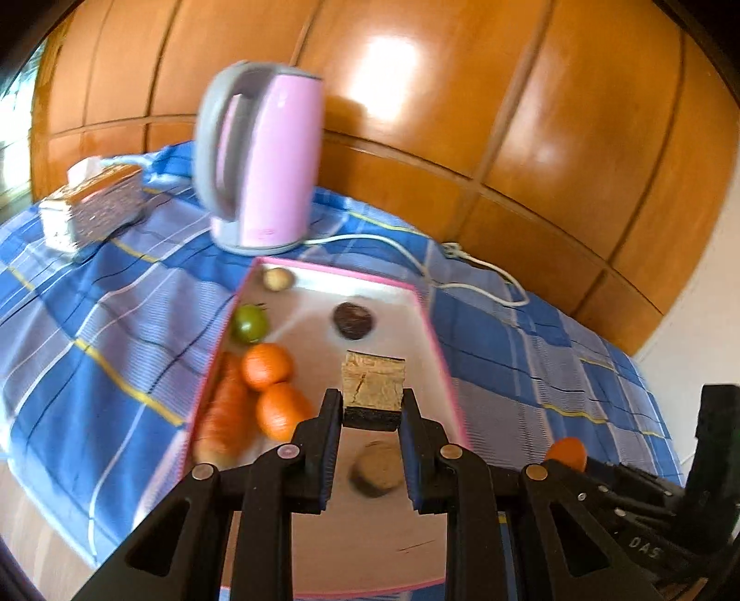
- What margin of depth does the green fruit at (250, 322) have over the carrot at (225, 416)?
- 6.7 centimeters
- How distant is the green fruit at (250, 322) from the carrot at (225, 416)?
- 8.9 centimeters
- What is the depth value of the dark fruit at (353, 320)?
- 26.7 centimeters
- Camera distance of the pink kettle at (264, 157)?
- 26.0 centimeters
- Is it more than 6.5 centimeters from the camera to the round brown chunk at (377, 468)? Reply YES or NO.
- YES
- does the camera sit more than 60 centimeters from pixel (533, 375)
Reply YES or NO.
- NO
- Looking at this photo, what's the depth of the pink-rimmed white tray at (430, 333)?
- 27.7 centimeters
